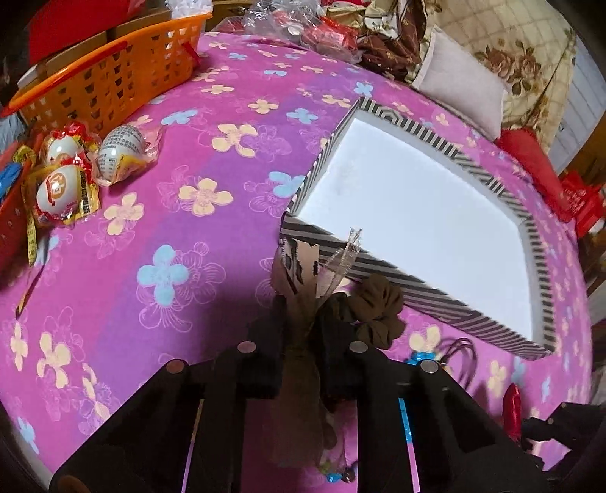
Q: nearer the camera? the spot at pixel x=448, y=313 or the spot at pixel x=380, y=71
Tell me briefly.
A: The spot at pixel x=448, y=313, it seems.
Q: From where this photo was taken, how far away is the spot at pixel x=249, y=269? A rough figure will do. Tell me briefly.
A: 6 inches from the camera.
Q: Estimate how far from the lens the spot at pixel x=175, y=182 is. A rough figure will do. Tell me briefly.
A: 7 inches from the camera.
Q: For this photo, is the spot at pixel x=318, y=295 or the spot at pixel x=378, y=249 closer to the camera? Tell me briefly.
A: the spot at pixel x=318, y=295
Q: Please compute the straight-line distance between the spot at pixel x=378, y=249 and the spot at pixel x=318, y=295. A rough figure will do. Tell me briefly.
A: Around 3 inches, point to point.
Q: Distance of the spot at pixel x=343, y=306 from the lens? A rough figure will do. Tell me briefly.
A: Roughly 5 inches from the viewpoint.
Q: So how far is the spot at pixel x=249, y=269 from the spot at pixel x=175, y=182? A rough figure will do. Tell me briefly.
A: Roughly 4 inches.
